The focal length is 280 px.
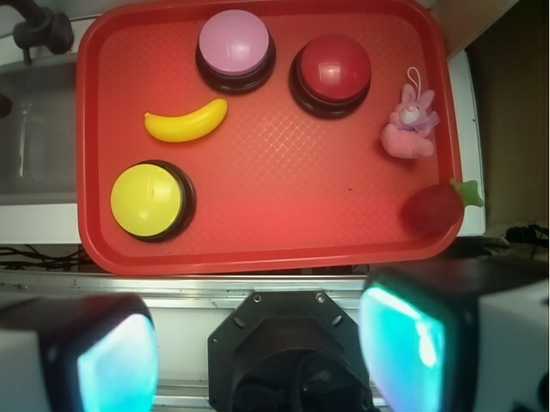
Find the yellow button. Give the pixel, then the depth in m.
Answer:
(148, 200), 0.270 m

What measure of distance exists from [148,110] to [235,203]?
0.467 feet

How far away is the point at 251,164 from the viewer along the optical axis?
0.31 metres

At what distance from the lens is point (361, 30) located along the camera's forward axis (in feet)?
1.04

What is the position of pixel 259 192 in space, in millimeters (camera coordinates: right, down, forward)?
(-1, -19, 307)

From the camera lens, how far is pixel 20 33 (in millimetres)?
288

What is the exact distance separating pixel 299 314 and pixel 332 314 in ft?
0.11

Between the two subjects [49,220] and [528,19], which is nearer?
[528,19]

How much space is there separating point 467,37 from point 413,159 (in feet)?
0.45

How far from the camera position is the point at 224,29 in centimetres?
27.8

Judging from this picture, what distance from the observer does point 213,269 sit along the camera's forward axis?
29.5 cm

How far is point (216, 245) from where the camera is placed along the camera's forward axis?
0.30 meters

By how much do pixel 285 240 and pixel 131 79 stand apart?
9.81 inches

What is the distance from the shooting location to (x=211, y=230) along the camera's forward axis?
12.00 inches

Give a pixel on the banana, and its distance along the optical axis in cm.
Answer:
(187, 121), 28.2 cm

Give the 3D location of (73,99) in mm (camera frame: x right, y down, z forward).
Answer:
(-218, -129, 313)

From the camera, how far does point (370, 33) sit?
1.036ft
